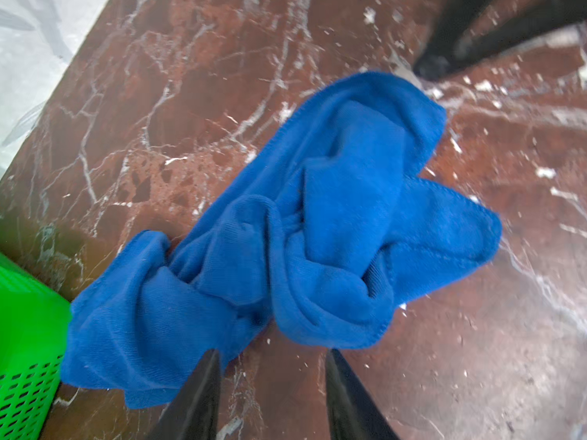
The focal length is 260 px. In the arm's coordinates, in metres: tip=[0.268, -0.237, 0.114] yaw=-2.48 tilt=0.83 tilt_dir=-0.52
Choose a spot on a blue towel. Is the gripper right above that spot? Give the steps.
Blue towel: at (328, 237)
Where the gripper would land: (300, 348)
Gap right in the image: about 0.010 m
Gap up in the image: about 0.058 m
Image right, in the arm's axes = (cos(yaw), sin(yaw)) = (cos(-2.48), sin(-2.48)) = (-0.789, -0.614)
Image up, in the arm's axes = (-sin(yaw), cos(yaw)) = (0.614, -0.789)
Move = gap right * image right + gap up * image up = 0.010 * (-0.789, -0.614) + 0.058 * (0.614, -0.789) = (0.028, -0.052) m
New position = tip + move = (0.268, -0.237) + (0.028, -0.052) = (0.296, -0.289) m
Distance to move = sqrt(0.028^2 + (-0.052)^2) = 0.059 m
Lined up (within 0.02 m)? 0.059 >= 0.02, so no
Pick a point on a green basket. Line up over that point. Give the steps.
Green basket: at (4, 386)
Where the gripper would land: (300, 348)
Gap right in the image: about -0.242 m
Gap up in the image: about -0.039 m
Image right, in the arm's axes = (cos(yaw), sin(yaw)) = (cos(-2.48), sin(-2.48)) = (-0.789, -0.614)
Image up, in the arm's axes = (-sin(yaw), cos(yaw)) = (0.614, -0.789)
Move = gap right * image right + gap up * image up = -0.242 * (-0.789, -0.614) + (-0.039) * (0.614, -0.789) = (0.167, 0.179) m
New position = tip + move = (0.268, -0.237) + (0.167, 0.179) = (0.435, -0.058) m
Distance to move = sqrt(0.167^2 + 0.179^2) = 0.245 m
Lined up before moving (within 0.02 m)? 0.245 >= 0.02, so no
